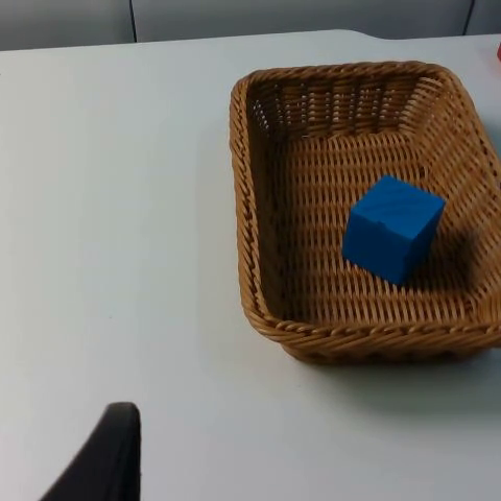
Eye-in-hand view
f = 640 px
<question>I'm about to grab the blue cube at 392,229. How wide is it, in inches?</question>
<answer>2.6</answer>
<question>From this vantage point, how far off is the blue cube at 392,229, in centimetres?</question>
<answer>45.9</answer>
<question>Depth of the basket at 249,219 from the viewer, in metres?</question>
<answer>0.475</answer>
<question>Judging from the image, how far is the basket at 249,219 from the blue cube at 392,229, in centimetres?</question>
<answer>10.1</answer>
